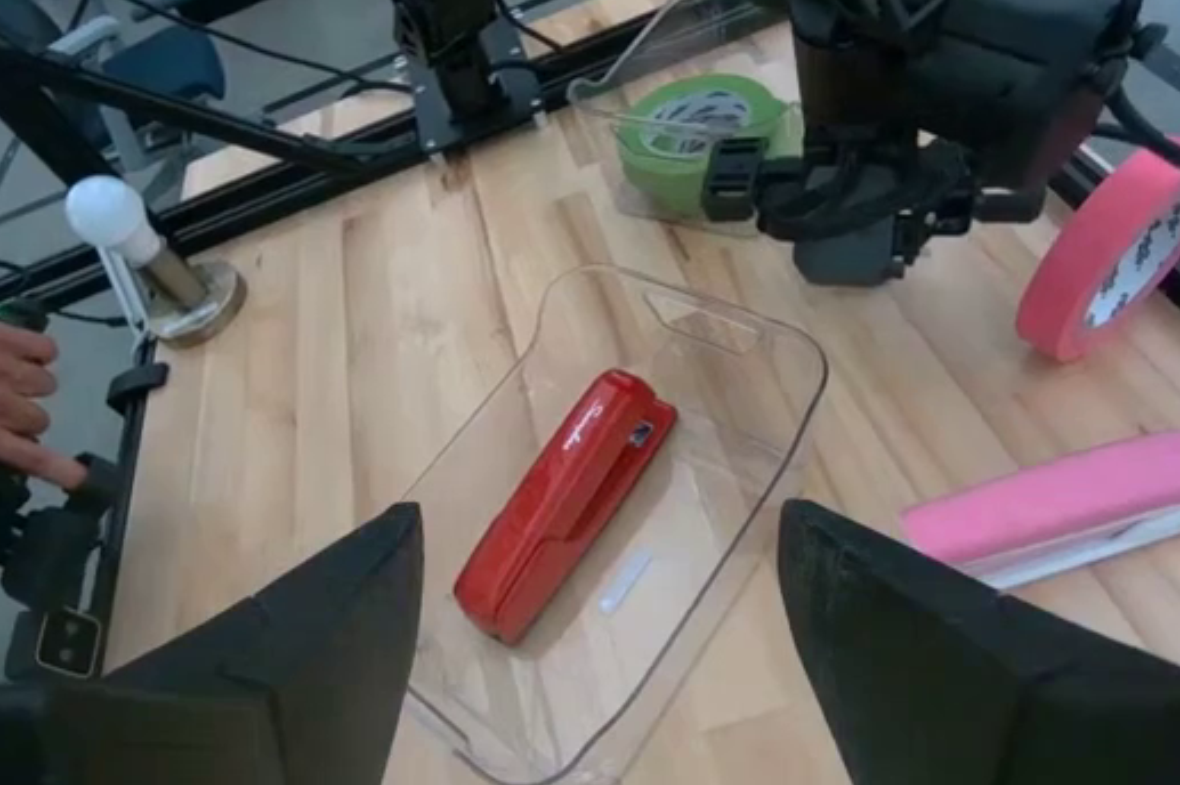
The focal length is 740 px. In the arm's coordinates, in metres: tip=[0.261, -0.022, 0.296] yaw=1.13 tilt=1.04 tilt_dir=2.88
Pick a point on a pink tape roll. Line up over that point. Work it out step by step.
Pink tape roll: pixel (1128, 233)
Going straight down, the gripper lands: below the image
Error right in the image ≈ 0.220 m
Error up in the image ≈ 0.225 m
Image right, in the arm's axes = (cos(yaw), sin(yaw)) = (cos(1.13), sin(1.13)) = (0.427, 0.904)
Image up, in the arm's axes = (-sin(yaw), cos(yaw)) = (-0.904, 0.427)
Move = error right × image right + error up × image up = 0.220 × (0.427, 0.904) + 0.225 × (-0.904, 0.427) = (-0.109, 0.295) m
Target = tip + move = (0.261, -0.022) + (-0.109, 0.295) = (0.152, 0.273) m
Distance to move = √((-0.109)² + 0.295²) = 0.314 m
Lined up to begin with (within 0.02 m)? 0.314 ≥ 0.02, so no
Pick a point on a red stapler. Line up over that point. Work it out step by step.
Red stapler: pixel (601, 448)
Going straight down, the gripper lands: below the image
Error right in the image ≈ -0.049 m
Error up in the image ≈ 0.187 m
Image right, in the arm's axes = (cos(yaw), sin(yaw)) = (cos(1.13), sin(1.13)) = (0.427, 0.904)
Image up, in the arm's axes = (-sin(yaw), cos(yaw)) = (-0.904, 0.427)
Move = error right × image right + error up × image up = -0.049 × (0.427, 0.904) + 0.187 × (-0.904, 0.427) = (-0.190, 0.036) m
Target = tip + move = (0.261, -0.022) + (-0.190, 0.036) = (0.071, 0.014) m
Distance to move = √((-0.190)² + 0.036²) = 0.193 m
Lined up to begin with (within 0.02 m)? 0.193 ≥ 0.02, so no
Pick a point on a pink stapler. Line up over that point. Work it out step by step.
Pink stapler: pixel (1140, 491)
Going straight down, the gripper lands: below the image
Error right in the image ≈ 0.191 m
Error up in the image ≈ 0.116 m
Image right, in the arm's axes = (cos(yaw), sin(yaw)) = (cos(1.13), sin(1.13)) = (0.427, 0.904)
Image up, in the arm's axes = (-sin(yaw), cos(yaw)) = (-0.904, 0.427)
Move = error right × image right + error up × image up = 0.191 × (0.427, 0.904) + 0.116 × (-0.904, 0.427) = (-0.023, 0.222) m
Target = tip + move = (0.261, -0.022) + (-0.023, 0.222) = (0.238, 0.200) m
Distance to move = √((-0.023)² + 0.222²) = 0.223 m
Lined up to begin with (within 0.02 m)? 0.223 ≥ 0.02, so no
